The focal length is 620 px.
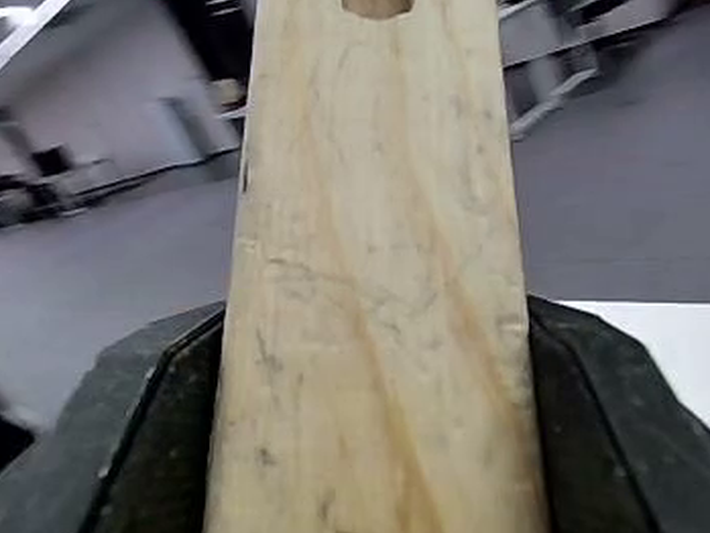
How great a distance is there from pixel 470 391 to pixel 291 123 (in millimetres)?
43

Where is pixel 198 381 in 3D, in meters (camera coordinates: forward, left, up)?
(0.074, 0.019, -0.014)

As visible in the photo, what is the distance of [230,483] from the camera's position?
69 millimetres

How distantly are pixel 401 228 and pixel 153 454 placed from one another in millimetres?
39

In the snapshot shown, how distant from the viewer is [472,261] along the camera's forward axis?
77 millimetres

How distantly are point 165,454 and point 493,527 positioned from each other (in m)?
0.036

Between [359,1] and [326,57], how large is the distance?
17 mm

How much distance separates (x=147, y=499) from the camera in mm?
61

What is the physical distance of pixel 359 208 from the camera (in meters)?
0.080

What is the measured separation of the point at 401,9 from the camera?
96 mm

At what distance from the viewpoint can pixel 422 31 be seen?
0.089m

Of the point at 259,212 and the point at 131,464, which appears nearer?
the point at 131,464

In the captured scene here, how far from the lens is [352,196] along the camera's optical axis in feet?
0.265

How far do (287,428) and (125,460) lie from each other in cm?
1.8

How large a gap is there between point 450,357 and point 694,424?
0.026m

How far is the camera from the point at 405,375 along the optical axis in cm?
7.2

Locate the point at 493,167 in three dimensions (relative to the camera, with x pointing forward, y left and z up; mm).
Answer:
(82, -19, 13)

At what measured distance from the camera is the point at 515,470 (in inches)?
2.68

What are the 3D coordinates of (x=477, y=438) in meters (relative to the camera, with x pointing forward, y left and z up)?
(0.069, -0.014, -0.020)
